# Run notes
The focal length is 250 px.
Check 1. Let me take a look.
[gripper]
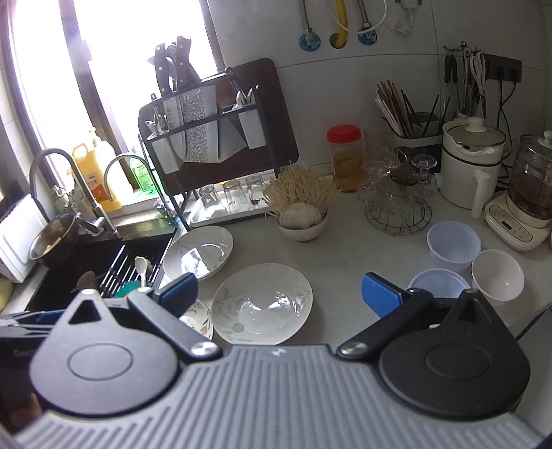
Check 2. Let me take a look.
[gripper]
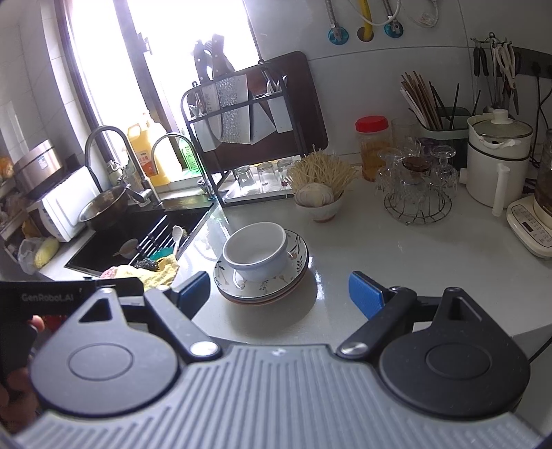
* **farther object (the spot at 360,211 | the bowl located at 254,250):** the spot at 360,211
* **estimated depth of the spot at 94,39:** 84 cm
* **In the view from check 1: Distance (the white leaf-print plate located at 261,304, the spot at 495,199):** 61 cm
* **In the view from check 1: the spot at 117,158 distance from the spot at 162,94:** 25 cm
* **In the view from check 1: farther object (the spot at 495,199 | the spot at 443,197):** the spot at 443,197
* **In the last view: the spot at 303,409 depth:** 4 cm
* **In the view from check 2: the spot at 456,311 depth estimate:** 7 cm
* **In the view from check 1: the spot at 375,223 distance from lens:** 56 cm
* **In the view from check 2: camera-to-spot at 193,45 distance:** 53 cm
